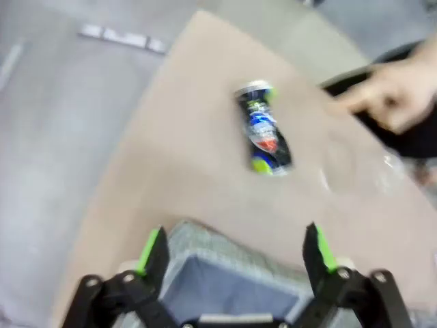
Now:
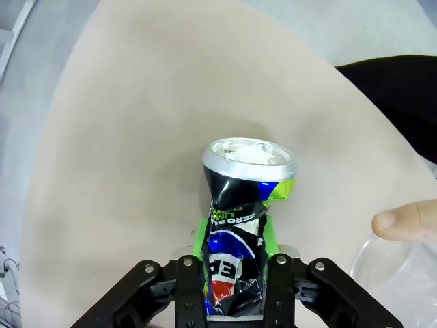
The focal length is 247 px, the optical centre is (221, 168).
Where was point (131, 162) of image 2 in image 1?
[206, 100]
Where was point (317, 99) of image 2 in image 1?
[284, 77]
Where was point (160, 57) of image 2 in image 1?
[220, 56]
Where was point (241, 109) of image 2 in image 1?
[254, 80]
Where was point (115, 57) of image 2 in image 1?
[200, 53]
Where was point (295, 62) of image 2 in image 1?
[273, 62]
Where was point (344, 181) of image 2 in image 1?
[303, 115]
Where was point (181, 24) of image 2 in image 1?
[228, 44]
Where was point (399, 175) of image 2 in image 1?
[331, 116]
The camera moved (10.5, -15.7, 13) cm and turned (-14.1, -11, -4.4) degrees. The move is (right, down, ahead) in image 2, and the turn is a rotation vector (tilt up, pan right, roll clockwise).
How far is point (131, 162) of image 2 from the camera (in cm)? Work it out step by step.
Match in image 1: (206, 100)
Lens distortion: too large to triangulate
Depth ≈ 15.1 cm
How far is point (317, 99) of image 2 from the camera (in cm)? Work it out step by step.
Match in image 1: (284, 77)
Lens distortion: too large to triangulate
Depth ≈ 14.6 cm
